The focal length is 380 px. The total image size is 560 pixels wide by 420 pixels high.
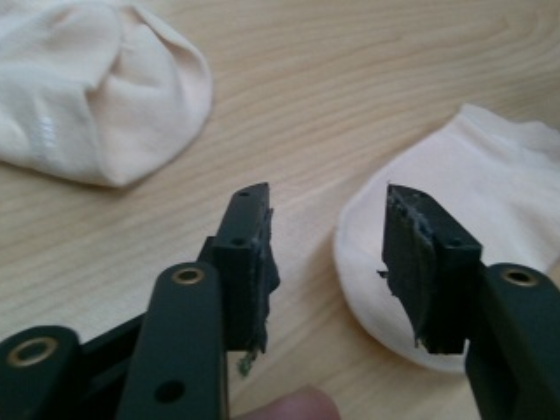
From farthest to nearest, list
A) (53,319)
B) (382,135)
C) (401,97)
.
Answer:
1. (401,97)
2. (382,135)
3. (53,319)

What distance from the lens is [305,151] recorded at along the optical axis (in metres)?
0.17

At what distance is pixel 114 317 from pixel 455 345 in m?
0.09

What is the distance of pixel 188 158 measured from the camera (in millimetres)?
153

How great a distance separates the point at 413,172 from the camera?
0.18 metres

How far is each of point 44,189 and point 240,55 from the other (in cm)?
11.4

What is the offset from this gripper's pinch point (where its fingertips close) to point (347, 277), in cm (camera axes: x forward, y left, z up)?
(2.4, -1.1, -2.2)

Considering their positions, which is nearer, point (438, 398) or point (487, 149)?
point (438, 398)

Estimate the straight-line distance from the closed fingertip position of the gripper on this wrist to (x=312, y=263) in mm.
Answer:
35

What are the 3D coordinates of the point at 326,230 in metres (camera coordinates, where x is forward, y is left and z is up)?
(0.151, -0.019, -0.008)

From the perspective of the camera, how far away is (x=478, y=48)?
0.27 m

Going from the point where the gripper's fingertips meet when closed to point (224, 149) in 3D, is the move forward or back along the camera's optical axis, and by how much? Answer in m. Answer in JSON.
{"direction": "forward", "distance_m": 0.048}

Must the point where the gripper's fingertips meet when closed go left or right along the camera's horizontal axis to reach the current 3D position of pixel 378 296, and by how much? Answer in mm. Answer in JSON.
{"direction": "right", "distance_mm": 21}

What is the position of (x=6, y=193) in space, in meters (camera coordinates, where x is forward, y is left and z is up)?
(0.127, 0.090, 0.005)

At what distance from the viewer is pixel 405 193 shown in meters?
0.10

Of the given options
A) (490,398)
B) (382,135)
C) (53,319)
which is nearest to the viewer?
(490,398)

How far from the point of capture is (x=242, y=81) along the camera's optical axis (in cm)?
18.5

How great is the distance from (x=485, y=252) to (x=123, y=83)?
0.544 ft

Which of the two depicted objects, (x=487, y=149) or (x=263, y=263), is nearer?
(x=263, y=263)

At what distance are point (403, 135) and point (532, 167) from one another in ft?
0.24

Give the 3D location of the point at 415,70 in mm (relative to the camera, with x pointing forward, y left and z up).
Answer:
(231, -84, 86)

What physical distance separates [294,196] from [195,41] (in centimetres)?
10.0

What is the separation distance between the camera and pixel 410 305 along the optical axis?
0.283ft

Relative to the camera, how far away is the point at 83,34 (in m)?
0.15

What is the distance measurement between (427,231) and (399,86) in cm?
16.2

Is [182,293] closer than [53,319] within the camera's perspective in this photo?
Yes

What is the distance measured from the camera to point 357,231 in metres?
0.15
